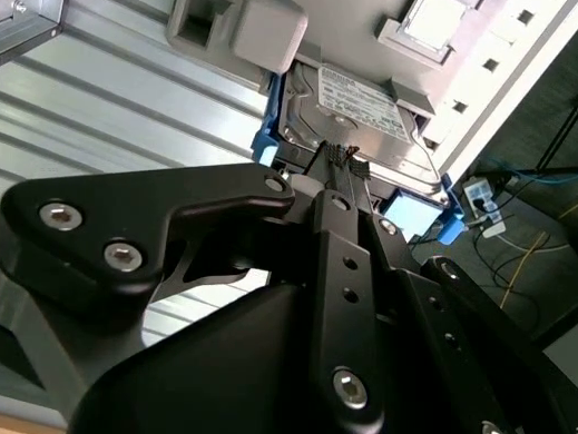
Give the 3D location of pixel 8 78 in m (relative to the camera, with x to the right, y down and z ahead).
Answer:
(-0.226, -0.112, 0.358)

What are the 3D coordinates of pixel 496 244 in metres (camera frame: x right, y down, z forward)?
(0.694, 0.092, 1.447)

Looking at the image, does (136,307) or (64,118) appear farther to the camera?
(64,118)

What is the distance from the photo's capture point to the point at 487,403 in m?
0.072

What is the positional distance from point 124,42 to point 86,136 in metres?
0.094

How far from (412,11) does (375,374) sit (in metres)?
0.290

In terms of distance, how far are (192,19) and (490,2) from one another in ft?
0.685

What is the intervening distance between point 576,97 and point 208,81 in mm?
1171

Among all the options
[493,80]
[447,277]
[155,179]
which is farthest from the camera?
[493,80]

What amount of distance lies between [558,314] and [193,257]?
1863 millimetres

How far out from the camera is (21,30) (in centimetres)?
29.0

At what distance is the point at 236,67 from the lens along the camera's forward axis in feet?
1.112

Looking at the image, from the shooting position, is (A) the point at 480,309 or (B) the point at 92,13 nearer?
(A) the point at 480,309

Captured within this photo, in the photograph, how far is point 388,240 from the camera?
0.120m

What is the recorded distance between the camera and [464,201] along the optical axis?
1353 mm

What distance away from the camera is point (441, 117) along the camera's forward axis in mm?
359

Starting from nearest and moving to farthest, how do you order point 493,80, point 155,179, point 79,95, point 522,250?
point 155,179 → point 493,80 → point 79,95 → point 522,250

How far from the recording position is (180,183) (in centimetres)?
9.7

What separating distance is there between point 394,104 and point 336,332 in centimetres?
26.6

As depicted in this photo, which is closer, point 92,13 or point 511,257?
point 92,13

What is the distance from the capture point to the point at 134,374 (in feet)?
0.199

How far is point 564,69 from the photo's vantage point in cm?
110.1

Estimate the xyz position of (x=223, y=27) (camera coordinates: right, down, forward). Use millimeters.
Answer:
(-44, -128, 294)
